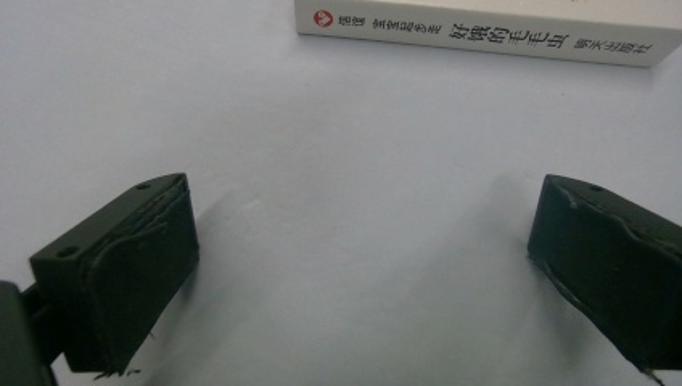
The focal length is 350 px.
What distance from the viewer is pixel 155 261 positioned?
71 millimetres

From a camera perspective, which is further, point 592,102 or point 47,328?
point 592,102

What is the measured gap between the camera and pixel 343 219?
0.333ft

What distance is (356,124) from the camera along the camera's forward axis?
11.4cm

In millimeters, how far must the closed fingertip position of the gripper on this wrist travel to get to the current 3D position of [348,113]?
30

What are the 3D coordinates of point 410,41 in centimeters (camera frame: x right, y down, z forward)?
(2.5, -5.5, 12.7)

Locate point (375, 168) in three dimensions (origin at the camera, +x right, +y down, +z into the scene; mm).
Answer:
(11, -8, 108)

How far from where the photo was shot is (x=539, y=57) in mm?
127

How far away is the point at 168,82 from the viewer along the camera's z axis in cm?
12.0

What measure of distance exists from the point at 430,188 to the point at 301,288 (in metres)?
0.048

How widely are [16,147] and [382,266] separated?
119 millimetres

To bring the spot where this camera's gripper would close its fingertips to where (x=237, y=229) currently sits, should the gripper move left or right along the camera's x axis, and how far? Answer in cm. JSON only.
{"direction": "left", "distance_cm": 4.0}

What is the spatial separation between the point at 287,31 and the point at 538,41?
0.089 metres

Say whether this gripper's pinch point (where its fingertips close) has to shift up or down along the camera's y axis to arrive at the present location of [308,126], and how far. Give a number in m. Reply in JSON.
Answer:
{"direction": "up", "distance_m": 0.024}

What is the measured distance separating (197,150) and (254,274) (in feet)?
0.145

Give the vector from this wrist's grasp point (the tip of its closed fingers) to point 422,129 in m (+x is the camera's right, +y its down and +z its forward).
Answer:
(0.017, -0.023, 0.003)

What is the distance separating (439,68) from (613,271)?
85 millimetres

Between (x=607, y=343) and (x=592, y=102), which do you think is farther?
(x=592, y=102)

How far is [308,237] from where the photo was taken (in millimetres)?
99

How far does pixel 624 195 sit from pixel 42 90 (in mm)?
192

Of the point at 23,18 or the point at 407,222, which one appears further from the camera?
the point at 23,18

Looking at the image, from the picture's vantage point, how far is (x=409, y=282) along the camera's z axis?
0.312 ft

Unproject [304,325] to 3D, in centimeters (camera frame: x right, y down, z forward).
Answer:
(-0.9, 3.4, 9.0)

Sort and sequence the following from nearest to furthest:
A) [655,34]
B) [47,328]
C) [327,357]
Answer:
[47,328]
[327,357]
[655,34]

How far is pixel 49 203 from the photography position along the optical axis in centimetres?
10.2

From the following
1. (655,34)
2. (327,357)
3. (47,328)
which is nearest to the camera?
(47,328)

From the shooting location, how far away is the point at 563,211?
0.247ft
